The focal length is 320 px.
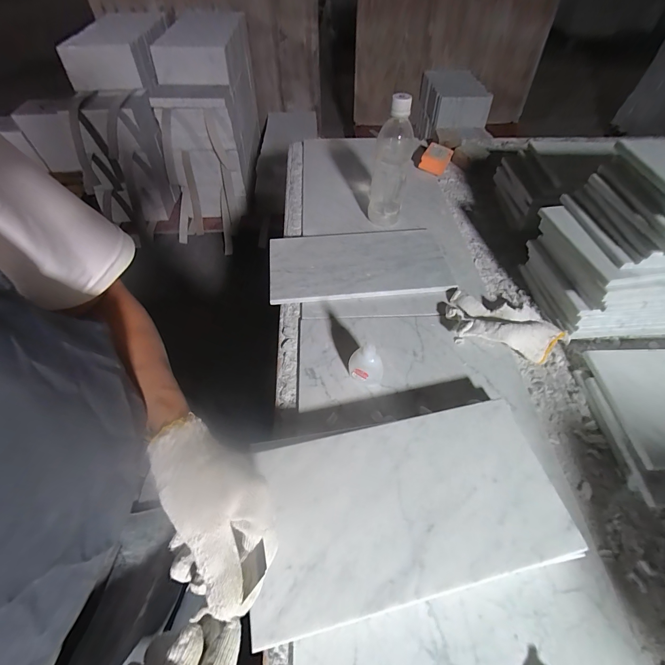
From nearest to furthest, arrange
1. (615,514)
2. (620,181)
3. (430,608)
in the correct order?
(430,608), (615,514), (620,181)

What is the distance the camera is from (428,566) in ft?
0.930

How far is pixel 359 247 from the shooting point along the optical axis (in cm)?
58.4

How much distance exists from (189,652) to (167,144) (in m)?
1.813

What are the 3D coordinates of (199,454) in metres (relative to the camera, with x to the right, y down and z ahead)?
(-0.102, 0.094, 0.247)

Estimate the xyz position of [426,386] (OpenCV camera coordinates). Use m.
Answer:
(0.127, 0.073, 0.431)

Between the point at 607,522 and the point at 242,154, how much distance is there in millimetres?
1867

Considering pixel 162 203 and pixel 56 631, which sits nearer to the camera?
pixel 56 631

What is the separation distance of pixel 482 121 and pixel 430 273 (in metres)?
2.031

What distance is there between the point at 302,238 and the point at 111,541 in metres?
0.505

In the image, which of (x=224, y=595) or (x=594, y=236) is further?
(x=594, y=236)

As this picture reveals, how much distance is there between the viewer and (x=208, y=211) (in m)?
1.616

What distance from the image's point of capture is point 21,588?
5.95 inches

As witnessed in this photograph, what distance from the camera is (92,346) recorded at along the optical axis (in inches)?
8.74

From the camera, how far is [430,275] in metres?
0.540

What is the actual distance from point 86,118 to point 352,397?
1846 mm

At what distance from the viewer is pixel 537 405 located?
0.427 meters

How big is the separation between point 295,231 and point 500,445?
508 millimetres

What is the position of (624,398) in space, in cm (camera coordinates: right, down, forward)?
(36.7, 8.3, 40.3)

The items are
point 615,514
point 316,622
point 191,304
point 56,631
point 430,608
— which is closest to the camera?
point 56,631

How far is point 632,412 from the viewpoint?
1.293 ft

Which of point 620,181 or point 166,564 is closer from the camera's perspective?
point 166,564

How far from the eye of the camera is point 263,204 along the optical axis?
1676 millimetres
